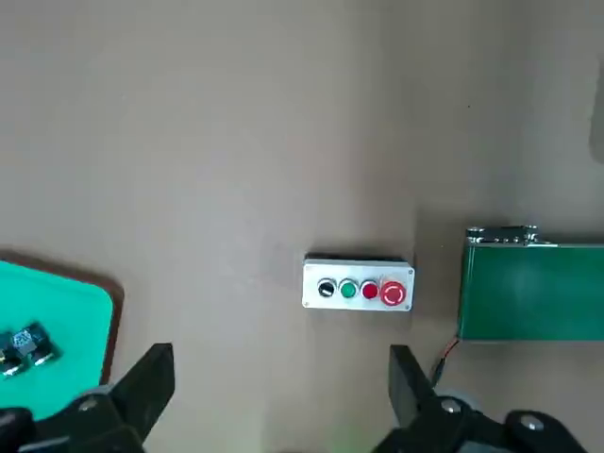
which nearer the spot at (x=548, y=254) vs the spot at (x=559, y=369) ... spot at (x=548, y=254)
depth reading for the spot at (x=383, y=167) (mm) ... 596
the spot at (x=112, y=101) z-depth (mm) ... 586
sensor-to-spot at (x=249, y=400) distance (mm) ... 674
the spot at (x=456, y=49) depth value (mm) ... 563
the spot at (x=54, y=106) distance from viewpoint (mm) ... 589
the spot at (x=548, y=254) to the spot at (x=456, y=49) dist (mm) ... 345
